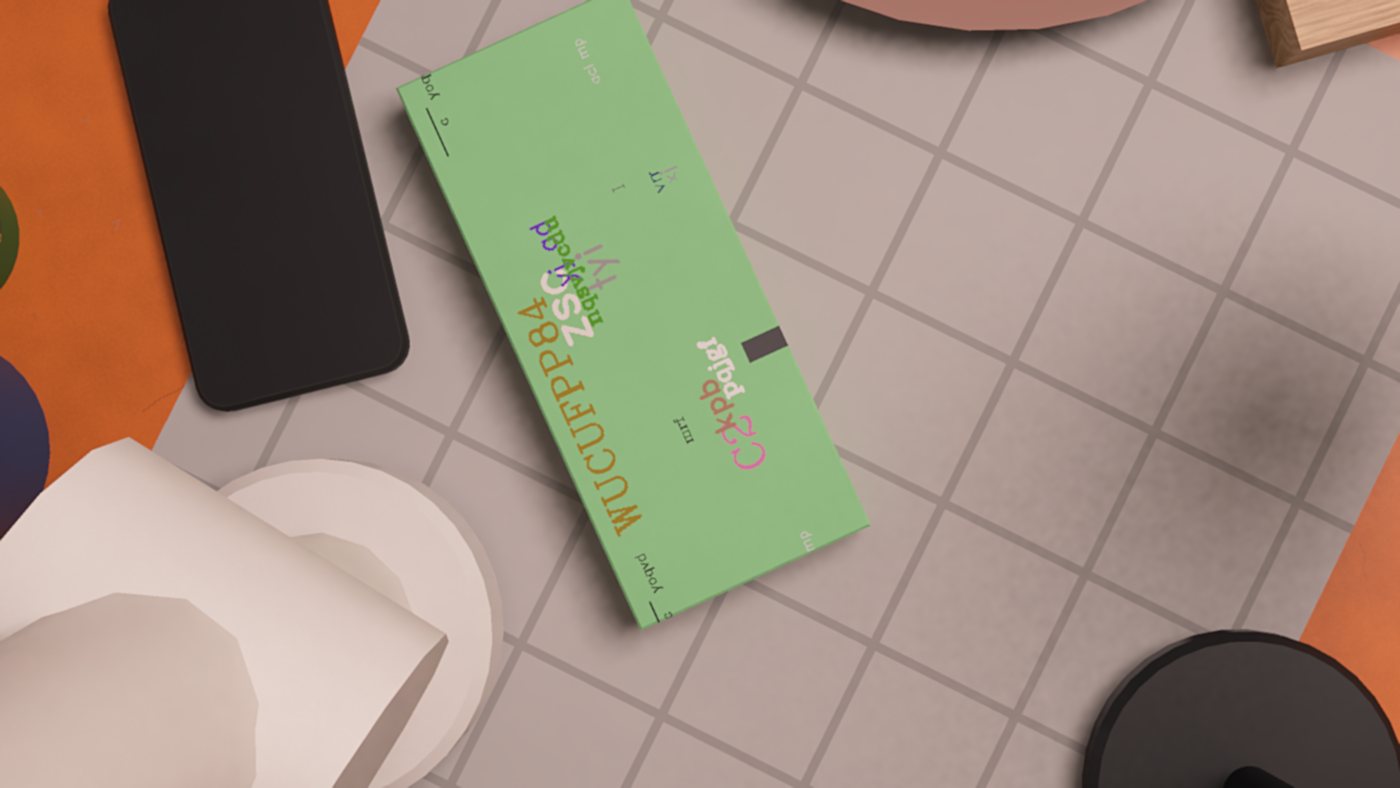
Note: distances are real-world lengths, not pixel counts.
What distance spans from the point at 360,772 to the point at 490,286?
0.184 m

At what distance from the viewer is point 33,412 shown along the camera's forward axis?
563 millimetres

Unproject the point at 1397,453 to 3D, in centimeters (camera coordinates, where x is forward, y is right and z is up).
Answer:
(56.4, 22.7, -1.9)

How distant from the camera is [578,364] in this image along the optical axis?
546 millimetres

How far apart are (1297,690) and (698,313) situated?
0.223 metres

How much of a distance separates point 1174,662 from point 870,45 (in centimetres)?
22.2

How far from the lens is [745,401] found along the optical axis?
545 millimetres

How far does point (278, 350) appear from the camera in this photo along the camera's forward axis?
56.3 centimetres

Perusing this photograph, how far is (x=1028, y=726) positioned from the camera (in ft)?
1.844

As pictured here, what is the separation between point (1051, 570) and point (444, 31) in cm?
26.7

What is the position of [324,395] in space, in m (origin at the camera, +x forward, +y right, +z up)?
(0.571, -0.124, 0.000)

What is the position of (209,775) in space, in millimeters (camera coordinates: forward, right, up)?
(350, -99, -77)

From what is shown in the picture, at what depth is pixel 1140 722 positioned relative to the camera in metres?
0.548

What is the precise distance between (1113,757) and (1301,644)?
0.070 m

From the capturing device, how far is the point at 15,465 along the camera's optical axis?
0.544 m

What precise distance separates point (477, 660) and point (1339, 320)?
298 millimetres

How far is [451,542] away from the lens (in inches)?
21.01

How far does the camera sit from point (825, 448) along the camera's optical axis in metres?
0.544
